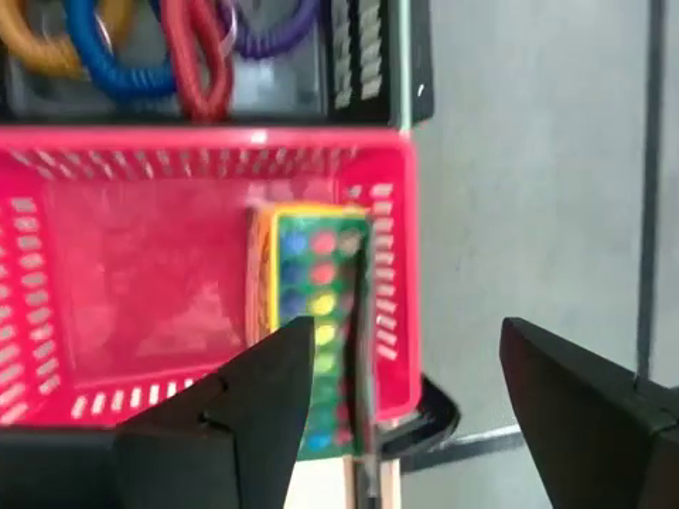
From the hand's current position, the red basket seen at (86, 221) is to the left.
In the eye-in-hand camera, the up/down gap between the gripper's aim and the red basket is 0.1 in up.
In the pointing direction, the distance still to close between the jaws and the red basket is 3.4 in.
